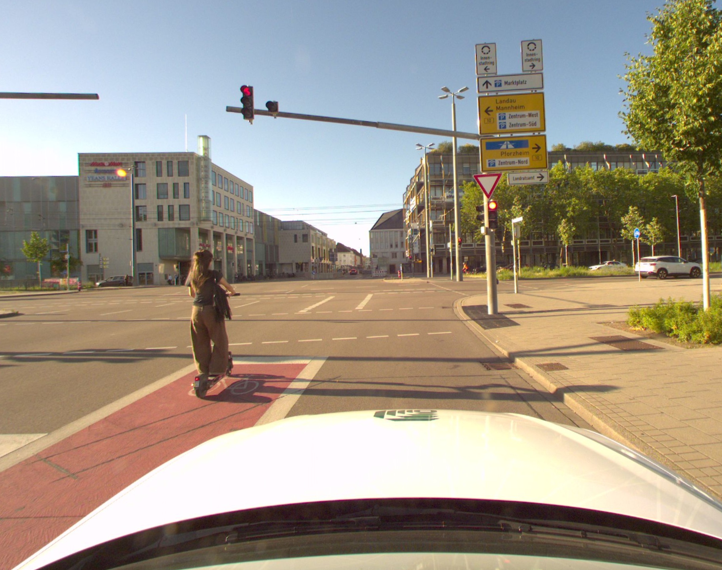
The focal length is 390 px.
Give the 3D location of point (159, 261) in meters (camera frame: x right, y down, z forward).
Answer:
(-31.51, -3.88, 65.25)

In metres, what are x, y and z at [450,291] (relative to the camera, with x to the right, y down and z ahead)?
(4.84, 0.34, 20.12)

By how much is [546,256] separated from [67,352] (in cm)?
7274

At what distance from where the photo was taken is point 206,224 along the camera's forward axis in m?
68.4

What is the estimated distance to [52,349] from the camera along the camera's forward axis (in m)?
8.24

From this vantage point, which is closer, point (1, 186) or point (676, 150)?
point (676, 150)

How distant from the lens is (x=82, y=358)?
7.28 metres

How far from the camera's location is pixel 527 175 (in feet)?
34.3

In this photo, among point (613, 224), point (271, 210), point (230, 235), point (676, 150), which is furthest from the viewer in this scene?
point (230, 235)

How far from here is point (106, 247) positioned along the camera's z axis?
64.9 m

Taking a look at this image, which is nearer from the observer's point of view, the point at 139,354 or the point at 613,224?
the point at 139,354

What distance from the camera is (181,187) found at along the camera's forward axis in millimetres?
64160

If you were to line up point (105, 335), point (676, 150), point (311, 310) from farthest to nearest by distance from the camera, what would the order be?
point (311, 310), point (105, 335), point (676, 150)

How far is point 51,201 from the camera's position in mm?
64980

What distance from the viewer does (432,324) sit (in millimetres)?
9584

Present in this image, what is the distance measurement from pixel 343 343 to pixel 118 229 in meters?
68.8

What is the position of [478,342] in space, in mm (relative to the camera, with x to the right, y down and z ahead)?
(2298, 1089, 7295)

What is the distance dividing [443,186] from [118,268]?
53.6m

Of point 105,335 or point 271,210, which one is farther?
point 271,210

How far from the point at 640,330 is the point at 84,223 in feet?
249

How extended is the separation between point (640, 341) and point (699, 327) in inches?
35.3

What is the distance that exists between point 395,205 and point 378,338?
27.4 metres

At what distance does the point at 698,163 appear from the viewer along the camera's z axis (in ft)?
21.4
